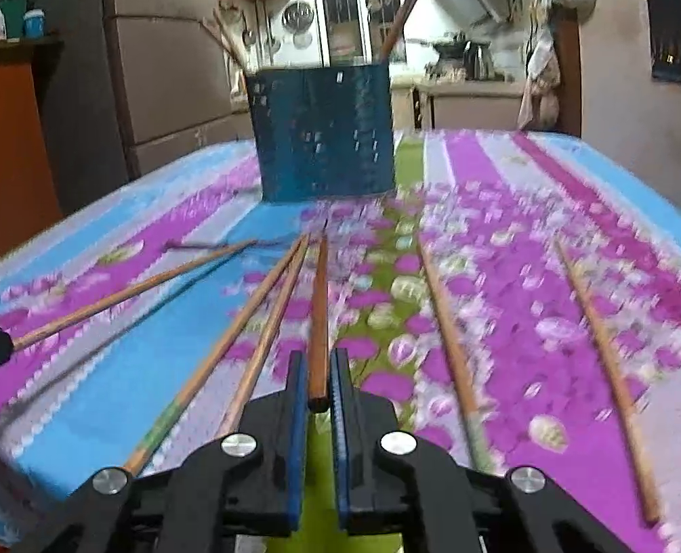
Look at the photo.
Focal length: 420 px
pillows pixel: No pillows in this image.
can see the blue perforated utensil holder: Yes.
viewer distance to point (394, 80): 294.5 cm.
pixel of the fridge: (154, 21)
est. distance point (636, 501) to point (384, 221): 29.6 cm.
